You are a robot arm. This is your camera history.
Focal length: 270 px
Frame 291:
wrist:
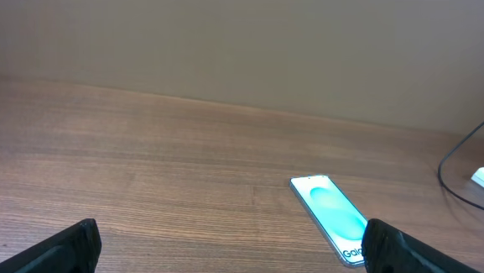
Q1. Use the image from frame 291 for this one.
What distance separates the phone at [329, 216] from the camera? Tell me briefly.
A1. Its depth is about 35.3 centimetres.

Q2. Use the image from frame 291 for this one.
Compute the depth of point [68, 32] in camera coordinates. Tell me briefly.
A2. Roughly 52.4 centimetres.

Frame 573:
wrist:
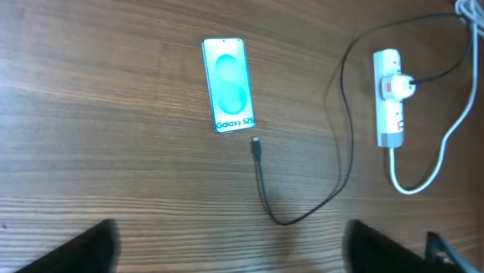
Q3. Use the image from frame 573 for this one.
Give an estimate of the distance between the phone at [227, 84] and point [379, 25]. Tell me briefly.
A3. About 39.1 centimetres apart.

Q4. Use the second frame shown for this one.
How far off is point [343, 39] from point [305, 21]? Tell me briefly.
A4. Close to 9.6 centimetres.

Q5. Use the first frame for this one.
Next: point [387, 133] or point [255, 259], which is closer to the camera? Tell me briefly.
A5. Closer: point [255, 259]

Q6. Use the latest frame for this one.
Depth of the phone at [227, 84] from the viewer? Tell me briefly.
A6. Somewhere near 42.0 centimetres.

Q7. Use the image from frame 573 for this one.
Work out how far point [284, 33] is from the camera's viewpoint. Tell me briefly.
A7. Looks like 47.7 centimetres.

